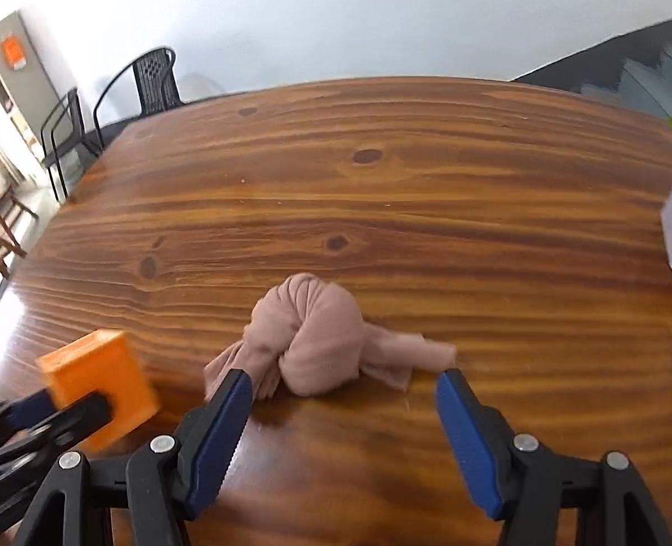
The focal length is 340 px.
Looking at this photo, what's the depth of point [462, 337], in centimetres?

about 17.8 centimetres

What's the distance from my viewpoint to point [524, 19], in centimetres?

about 102.9 centimetres

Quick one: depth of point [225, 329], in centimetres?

about 22.2 centimetres

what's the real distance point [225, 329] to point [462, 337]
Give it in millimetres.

about 152 millimetres

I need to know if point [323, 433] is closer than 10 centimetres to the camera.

no

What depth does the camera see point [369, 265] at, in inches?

about 8.7 inches

